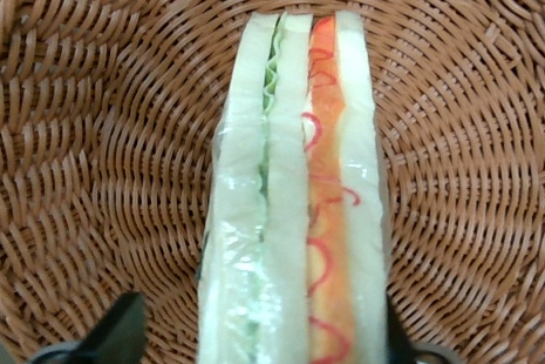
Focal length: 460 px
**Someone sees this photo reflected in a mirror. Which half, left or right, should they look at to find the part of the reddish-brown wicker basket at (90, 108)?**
Right

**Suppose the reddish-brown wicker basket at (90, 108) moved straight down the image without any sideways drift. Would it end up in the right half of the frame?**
No

